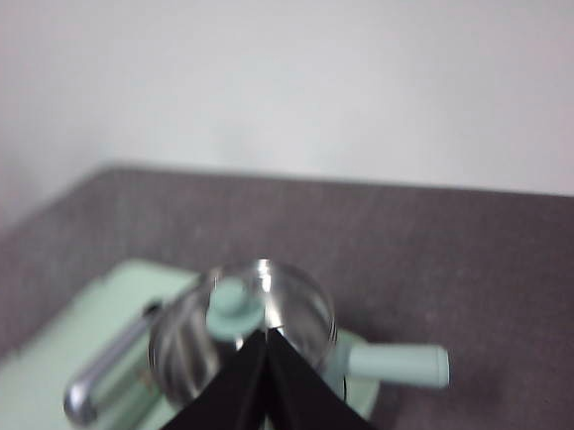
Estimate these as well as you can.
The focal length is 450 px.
Measure the stubby mint-green handle at (x=420, y=366) for me, longest side.
[a] 0.02 m
[b] 0.07 m
[c] 0.04 m

[b] 0.07 m

Depth reading at the stubby mint-green handle at (x=420, y=366)?
[a] 0.22 m
[b] 0.34 m

[b] 0.34 m

What gripper opening do I need for the stubby mint-green handle at (x=420, y=366) in metres? Roughly is fine.

0.03 m

